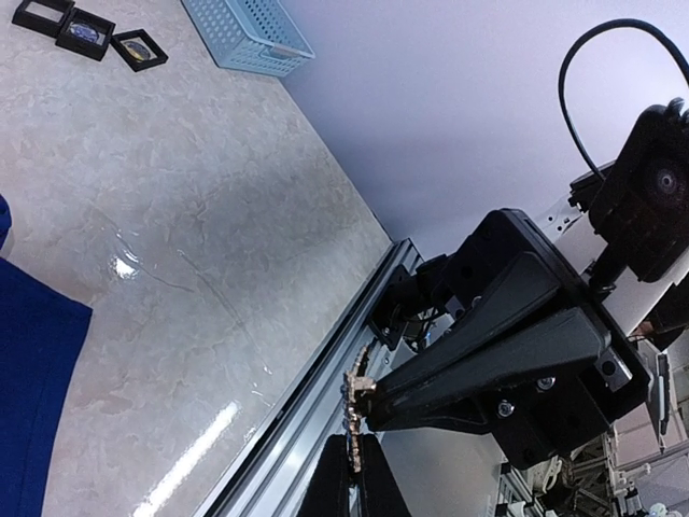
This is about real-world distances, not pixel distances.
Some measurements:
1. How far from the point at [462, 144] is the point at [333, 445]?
68.4 cm.
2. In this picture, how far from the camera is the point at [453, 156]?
69.3 cm.
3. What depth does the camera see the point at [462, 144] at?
67.8 cm.
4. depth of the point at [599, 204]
10.5 cm.
